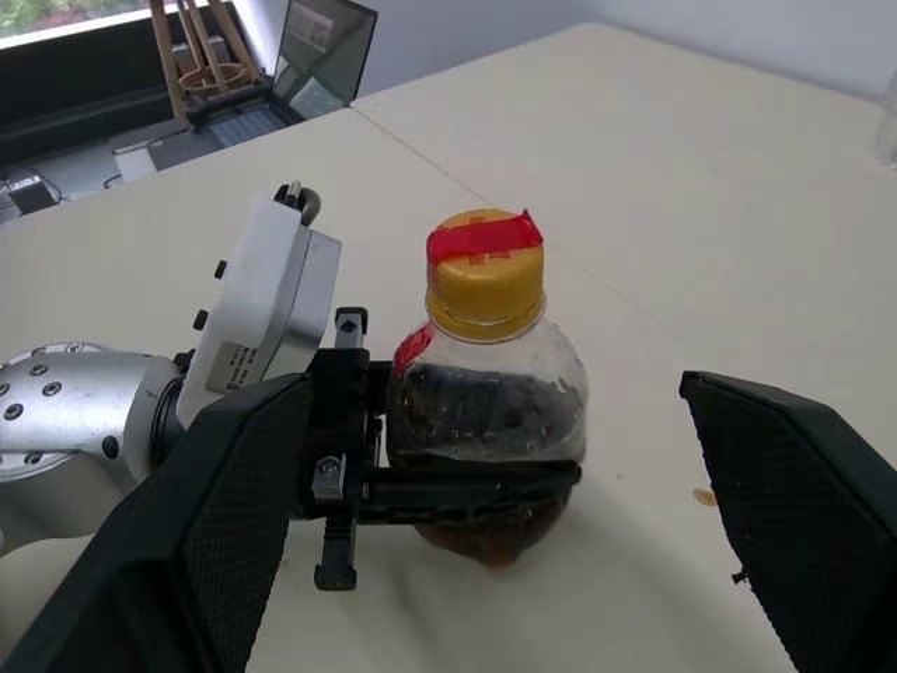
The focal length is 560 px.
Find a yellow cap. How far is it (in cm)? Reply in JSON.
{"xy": [484, 268], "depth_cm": 12.9}
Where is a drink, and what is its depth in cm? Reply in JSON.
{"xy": [484, 407], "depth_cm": 16.2}
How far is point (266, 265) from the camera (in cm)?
13.9
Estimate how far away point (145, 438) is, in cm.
17.7
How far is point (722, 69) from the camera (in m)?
0.591
